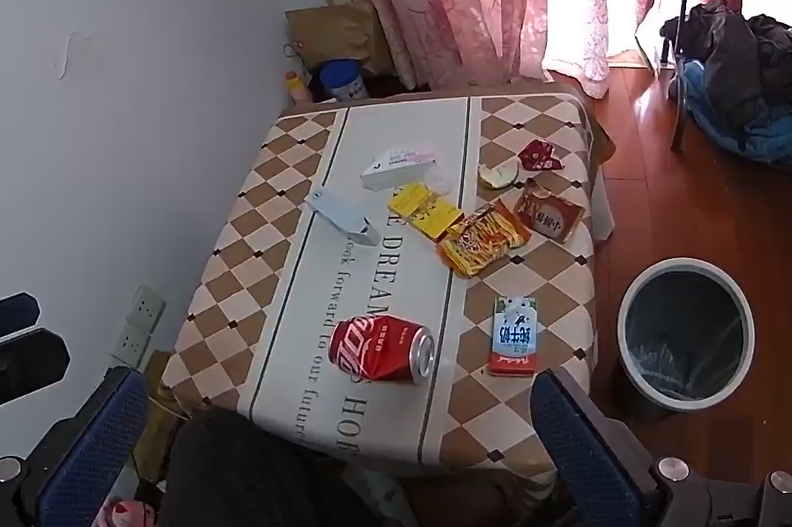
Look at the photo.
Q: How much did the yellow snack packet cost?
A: Can't tell from the photo.
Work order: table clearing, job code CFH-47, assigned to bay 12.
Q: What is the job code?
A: The job code is CFH-47.
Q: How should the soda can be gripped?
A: Close the jaws gently around its middle so the thin metal isn't crushed.
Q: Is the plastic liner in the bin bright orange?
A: No, it's dark.
Q: The waste bin at <686, 333> or the object at <516, 337>: which one is nearer the camera? Use a full sentence.
A: The waste bin at <686, 333> and the object at <516, 337> differ in depth, and the closer of them is the object at <516, 337>.
